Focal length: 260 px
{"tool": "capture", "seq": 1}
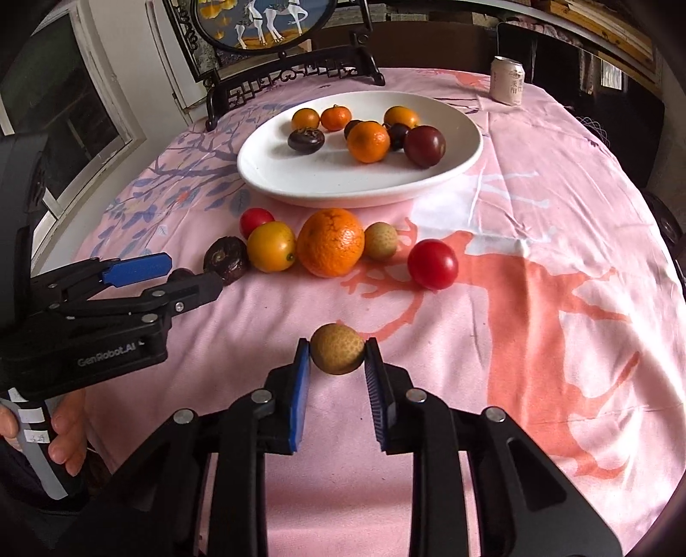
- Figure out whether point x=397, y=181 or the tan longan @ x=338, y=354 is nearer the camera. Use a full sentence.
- Of the tan longan @ x=338, y=354 and point x=397, y=181, the shallower in depth is the tan longan @ x=338, y=354.
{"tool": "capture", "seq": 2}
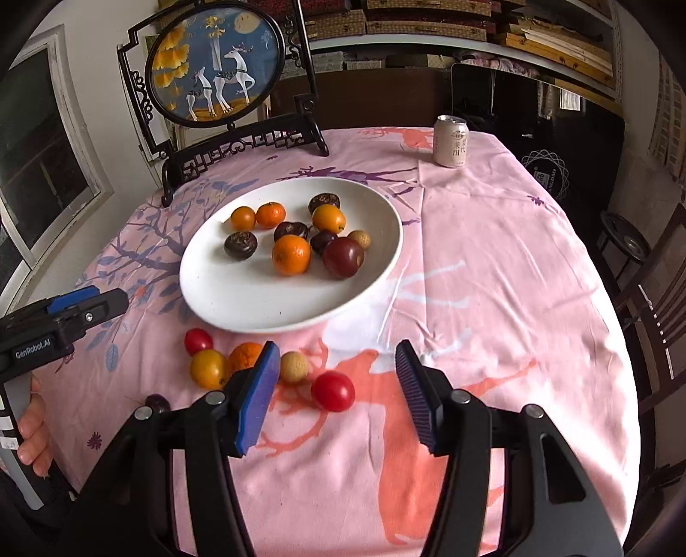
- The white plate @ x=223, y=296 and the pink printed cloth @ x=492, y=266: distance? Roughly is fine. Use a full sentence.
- In the real scene, the white plate @ x=223, y=296 and the pink printed cloth @ x=492, y=266 are separated by 29cm, point to point.
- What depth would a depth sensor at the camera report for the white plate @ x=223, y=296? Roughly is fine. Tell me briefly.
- The white plate @ x=223, y=296 sits 27cm from the camera.
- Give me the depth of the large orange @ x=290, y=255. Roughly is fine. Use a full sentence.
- In camera coordinates, the large orange @ x=290, y=255 has a depth of 25cm.
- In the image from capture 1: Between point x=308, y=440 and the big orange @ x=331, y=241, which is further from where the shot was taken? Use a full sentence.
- Between the big orange @ x=331, y=241 and point x=308, y=440, the object deeper in the scene is the big orange @ x=331, y=241.
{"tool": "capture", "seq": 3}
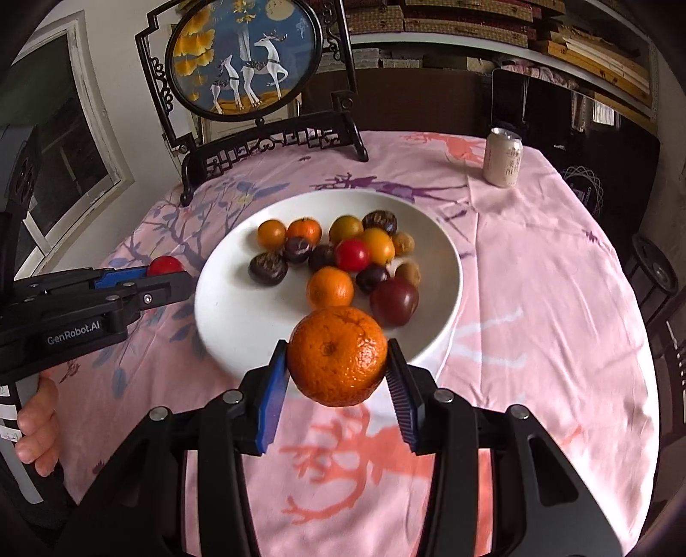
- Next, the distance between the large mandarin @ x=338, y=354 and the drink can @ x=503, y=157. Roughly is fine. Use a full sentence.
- Going straight from the large mandarin @ x=338, y=354 to the drink can @ x=503, y=157 covers 40cm.
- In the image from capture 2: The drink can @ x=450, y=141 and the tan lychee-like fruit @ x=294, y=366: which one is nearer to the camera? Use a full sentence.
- Between the tan lychee-like fruit @ x=294, y=366 and the drink can @ x=450, y=141, the nearer to the camera turns out to be the tan lychee-like fruit.
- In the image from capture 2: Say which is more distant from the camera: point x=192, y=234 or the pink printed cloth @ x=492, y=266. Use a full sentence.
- Of point x=192, y=234 and the pink printed cloth @ x=492, y=266, the more distant from the viewpoint is point x=192, y=234.
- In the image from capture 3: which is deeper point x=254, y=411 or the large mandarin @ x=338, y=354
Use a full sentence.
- Ranking point x=254, y=411 and the large mandarin @ x=338, y=354 by depth, the farther comes out as the large mandarin @ x=338, y=354.
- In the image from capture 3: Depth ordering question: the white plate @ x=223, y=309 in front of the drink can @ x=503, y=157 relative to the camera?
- yes
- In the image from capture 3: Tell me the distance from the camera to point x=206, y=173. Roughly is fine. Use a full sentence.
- As far as I can tell, point x=206, y=173 is 50cm from the camera.
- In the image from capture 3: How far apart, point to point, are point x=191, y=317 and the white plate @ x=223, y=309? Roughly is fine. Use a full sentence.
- The 3D distance between point x=191, y=317 and the white plate @ x=223, y=309 comes to 6cm.
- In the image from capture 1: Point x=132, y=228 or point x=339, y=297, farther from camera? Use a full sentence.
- Given point x=132, y=228 and point x=339, y=297, the farther one from the lens is point x=132, y=228.
